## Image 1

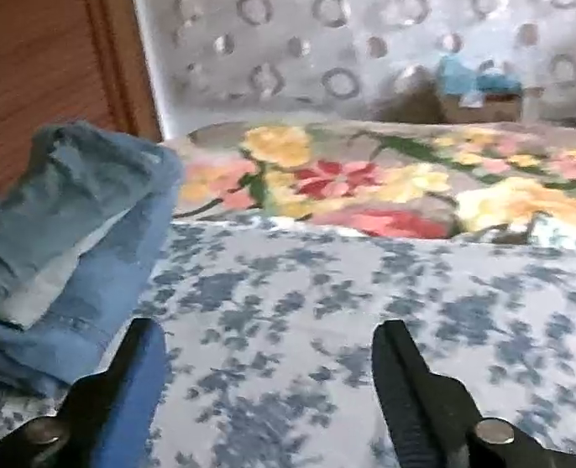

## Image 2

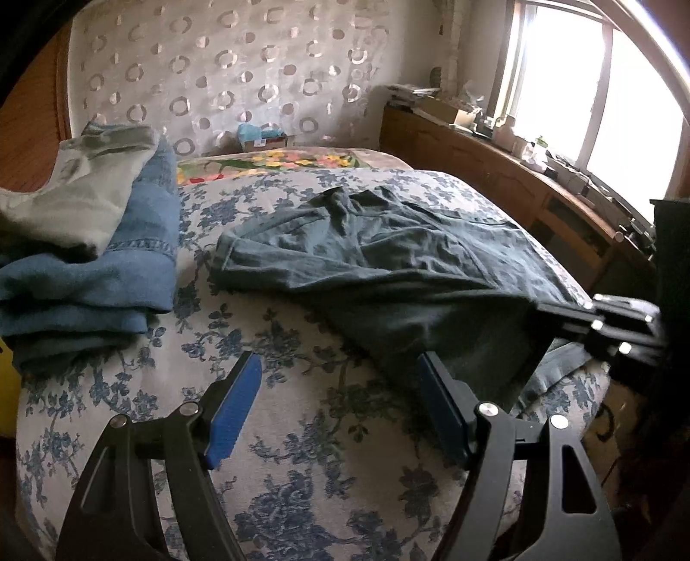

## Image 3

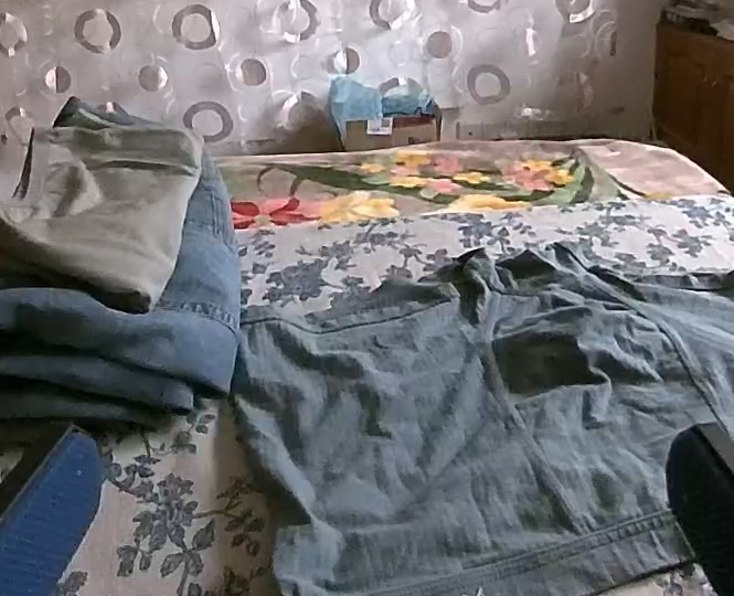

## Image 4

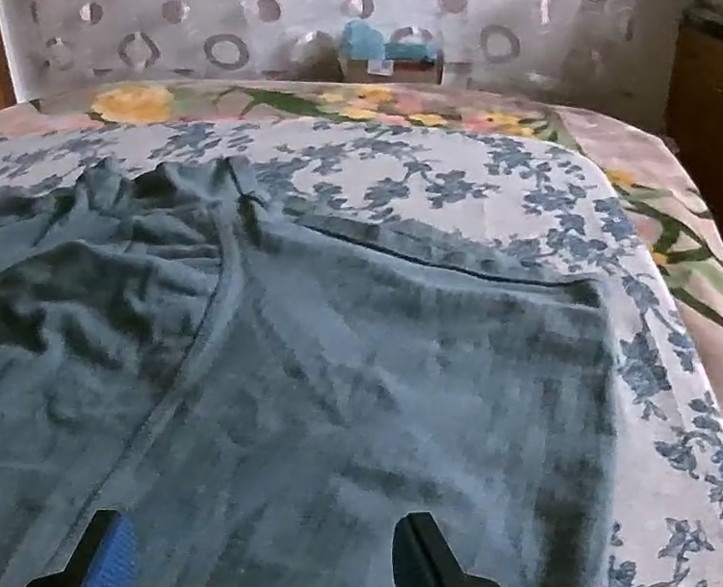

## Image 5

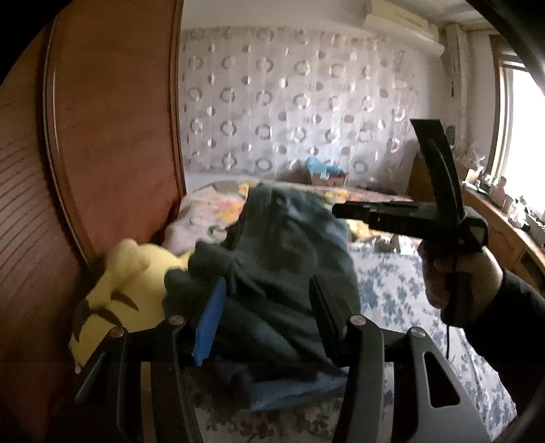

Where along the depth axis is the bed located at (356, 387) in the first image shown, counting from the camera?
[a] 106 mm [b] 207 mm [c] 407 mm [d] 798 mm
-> c
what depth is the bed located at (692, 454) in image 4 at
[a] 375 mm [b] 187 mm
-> b
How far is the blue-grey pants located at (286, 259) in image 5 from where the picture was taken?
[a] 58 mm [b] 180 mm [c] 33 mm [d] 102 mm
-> b
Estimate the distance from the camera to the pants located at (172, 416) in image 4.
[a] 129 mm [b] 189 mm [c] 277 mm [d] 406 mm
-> b
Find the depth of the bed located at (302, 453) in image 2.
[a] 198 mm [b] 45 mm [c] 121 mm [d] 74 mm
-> c
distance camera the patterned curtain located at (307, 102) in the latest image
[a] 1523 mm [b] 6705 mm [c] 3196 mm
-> a
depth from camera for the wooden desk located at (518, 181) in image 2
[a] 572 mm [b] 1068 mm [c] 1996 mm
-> b
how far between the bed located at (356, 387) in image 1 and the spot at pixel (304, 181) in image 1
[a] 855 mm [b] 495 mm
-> a
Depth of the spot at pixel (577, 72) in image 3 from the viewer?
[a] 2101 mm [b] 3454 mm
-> a
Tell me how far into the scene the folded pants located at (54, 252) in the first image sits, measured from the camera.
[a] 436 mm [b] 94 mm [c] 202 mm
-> a
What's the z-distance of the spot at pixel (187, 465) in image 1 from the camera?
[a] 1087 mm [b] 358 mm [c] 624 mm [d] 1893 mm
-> b
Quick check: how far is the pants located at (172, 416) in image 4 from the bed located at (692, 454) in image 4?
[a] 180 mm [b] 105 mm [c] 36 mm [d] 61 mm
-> a
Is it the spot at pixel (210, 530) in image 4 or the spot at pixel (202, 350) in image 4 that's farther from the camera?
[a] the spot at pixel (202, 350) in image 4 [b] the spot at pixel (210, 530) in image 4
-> a
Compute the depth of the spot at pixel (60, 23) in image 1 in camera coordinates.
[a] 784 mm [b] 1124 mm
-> b
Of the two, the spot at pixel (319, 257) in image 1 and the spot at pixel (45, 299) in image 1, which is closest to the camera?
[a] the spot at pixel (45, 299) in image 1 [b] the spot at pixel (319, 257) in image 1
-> a
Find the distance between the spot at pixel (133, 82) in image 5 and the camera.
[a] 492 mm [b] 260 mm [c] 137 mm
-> a
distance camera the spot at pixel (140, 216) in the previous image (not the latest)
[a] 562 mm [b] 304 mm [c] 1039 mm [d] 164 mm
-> b
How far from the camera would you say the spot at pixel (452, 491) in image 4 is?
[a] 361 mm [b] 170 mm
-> b
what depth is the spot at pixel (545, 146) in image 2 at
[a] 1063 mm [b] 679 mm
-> a
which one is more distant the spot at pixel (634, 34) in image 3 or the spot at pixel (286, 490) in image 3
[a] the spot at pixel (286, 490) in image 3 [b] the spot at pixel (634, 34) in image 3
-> b
